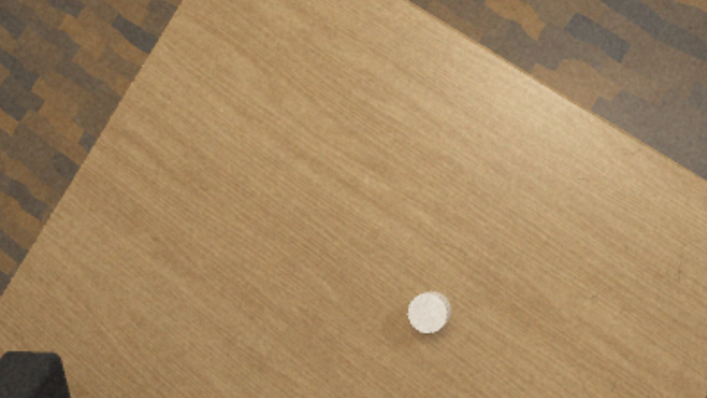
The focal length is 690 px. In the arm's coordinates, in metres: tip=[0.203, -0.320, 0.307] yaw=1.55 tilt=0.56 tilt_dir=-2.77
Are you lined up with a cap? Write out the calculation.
Cap: at (429, 312)
Going straight down, the gripper lands at: (508, 280)
Offset right in the picture ≈ -0.044 m
Offset up in the picture ≈ -0.019 m
Picture right, in the arm's axes = (cos(yaw), sin(yaw)) = (cos(1.55), sin(1.55)) = (0.021, 1.000)
Picture up, in the arm's axes = (-sin(yaw), cos(yaw)) = (-1.000, 0.021)
Move = offset right × picture right + offset up × picture up = -0.044 × (0.021, 1.000) + (-0.019) × (-1.000, 0.021) = (0.018, -0.044) m
Goal = tip + move = (0.203, -0.320) + (0.018, -0.044) = (0.221, -0.364) m
Distance to move = √(0.018² + (-0.044)²) = 0.048 m
Lined up (within 0.02 m)? 0.048 ≥ 0.02, so no
